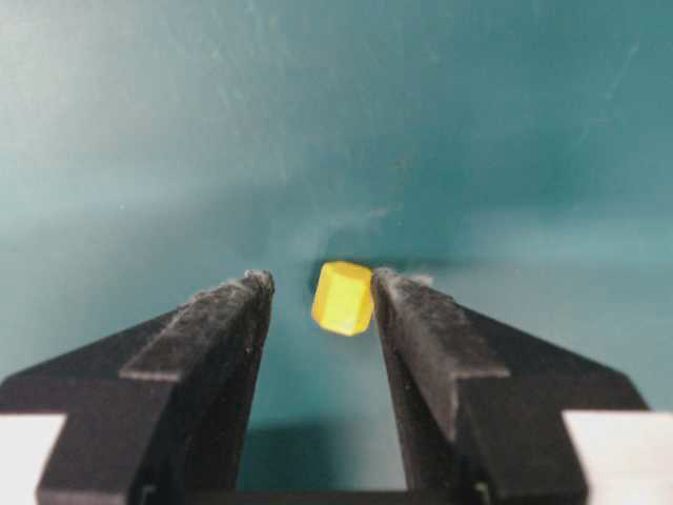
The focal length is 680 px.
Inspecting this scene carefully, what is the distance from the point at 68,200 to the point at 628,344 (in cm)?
16.7

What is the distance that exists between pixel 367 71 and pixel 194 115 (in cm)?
4.8

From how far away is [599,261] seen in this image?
192mm

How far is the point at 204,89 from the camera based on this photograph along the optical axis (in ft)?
0.591

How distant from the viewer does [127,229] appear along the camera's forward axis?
198mm

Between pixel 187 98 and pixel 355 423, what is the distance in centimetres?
11.0

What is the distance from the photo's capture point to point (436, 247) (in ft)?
0.634

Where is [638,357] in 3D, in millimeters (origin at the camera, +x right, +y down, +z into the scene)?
(90, 28, 201)

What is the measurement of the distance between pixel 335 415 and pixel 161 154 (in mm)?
95

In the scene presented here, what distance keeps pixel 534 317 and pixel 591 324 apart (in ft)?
0.055

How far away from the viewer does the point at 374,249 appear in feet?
0.634

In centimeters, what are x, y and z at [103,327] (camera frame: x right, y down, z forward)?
(-6.9, 2.0, 20.6)

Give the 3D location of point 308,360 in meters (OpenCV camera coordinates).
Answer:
(-0.007, 0.030, 0.207)

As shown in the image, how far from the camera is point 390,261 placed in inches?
7.67

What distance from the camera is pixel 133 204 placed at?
0.194 meters

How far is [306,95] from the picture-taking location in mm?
179

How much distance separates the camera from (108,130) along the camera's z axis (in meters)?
0.186
